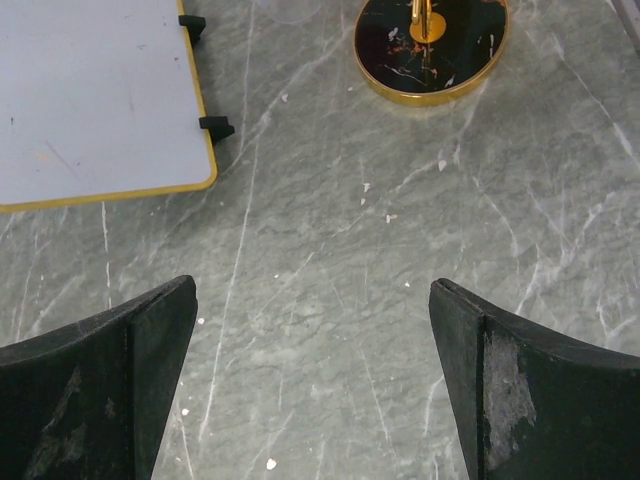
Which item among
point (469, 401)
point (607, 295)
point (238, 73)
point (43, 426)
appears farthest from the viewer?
point (238, 73)

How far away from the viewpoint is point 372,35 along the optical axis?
41.3cm

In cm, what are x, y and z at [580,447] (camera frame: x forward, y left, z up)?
(6.5, -4.2, -3.5)

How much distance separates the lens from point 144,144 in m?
0.410

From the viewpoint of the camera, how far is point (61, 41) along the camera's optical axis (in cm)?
42.3

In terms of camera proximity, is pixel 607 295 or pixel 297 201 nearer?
pixel 607 295

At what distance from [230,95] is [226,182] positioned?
0.110 meters

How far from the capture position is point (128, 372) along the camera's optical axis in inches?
3.88

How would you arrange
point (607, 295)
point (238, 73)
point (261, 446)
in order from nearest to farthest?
1. point (607, 295)
2. point (261, 446)
3. point (238, 73)

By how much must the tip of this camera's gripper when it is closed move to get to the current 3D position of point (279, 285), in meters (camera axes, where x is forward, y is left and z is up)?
(0.259, 0.047, -0.033)

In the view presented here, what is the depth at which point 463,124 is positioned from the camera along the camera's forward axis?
391 millimetres

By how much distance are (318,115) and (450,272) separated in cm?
21.9

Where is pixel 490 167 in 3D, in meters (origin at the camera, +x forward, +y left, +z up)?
(0.376, -0.157, 0.067)

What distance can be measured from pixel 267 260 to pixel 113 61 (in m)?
0.281

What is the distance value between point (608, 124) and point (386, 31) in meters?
0.232

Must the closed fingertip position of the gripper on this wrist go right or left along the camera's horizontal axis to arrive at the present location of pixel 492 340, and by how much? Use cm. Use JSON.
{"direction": "right", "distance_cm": 4.3}

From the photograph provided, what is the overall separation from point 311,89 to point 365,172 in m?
0.120

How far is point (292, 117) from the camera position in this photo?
442 mm

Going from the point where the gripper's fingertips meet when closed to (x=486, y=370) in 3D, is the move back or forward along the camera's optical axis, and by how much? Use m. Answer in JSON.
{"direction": "back", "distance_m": 0.052}

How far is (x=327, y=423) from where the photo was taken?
0.370m

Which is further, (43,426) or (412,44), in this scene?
(412,44)

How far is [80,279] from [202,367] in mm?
201

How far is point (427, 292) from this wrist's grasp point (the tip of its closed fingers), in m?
0.243

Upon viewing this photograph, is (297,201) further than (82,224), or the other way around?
(82,224)

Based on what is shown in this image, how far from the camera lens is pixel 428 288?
37.0 centimetres

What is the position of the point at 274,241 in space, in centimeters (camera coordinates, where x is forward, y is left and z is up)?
(41.9, 5.6, -0.5)

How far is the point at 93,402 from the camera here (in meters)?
0.084
